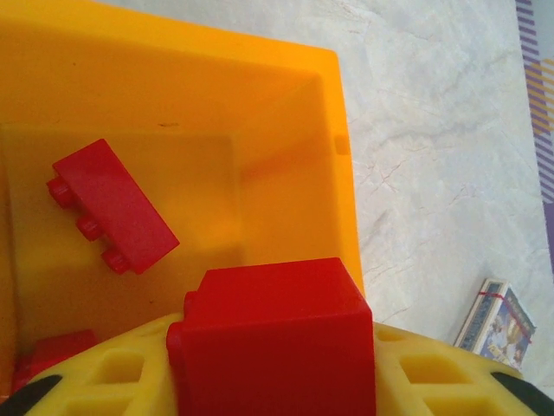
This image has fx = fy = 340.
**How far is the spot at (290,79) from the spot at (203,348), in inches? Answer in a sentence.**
The distance separating the spot at (290,79) and the spot at (203,348) is roughly 3.7 in.

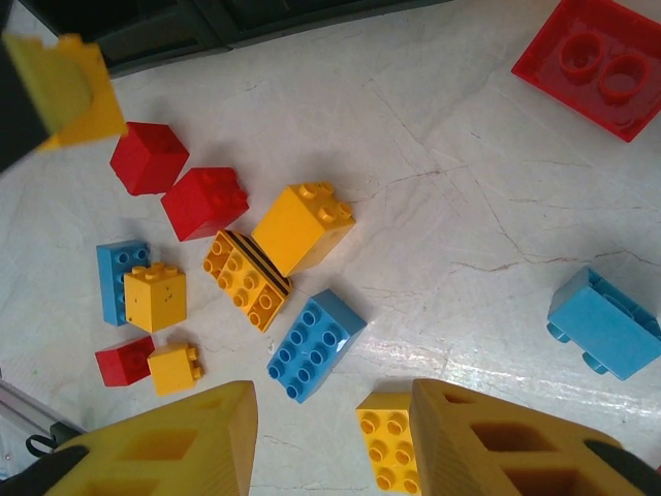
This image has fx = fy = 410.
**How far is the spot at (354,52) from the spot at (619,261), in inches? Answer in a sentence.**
The distance separating the spot at (354,52) and the spot at (619,261) is roughly 6.1 in.

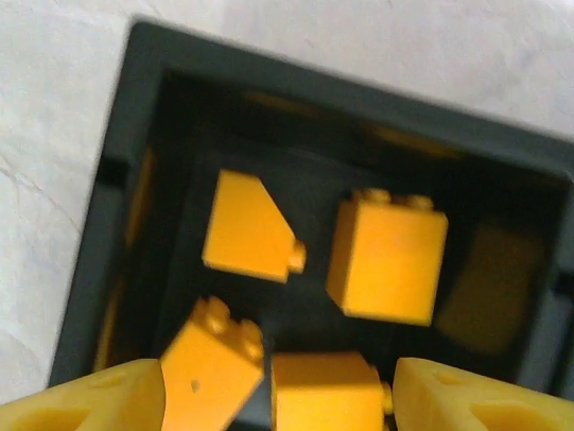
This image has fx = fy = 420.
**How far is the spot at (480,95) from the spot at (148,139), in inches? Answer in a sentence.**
The distance separating the spot at (480,95) and the spot at (148,139) is roughly 5.7 in.

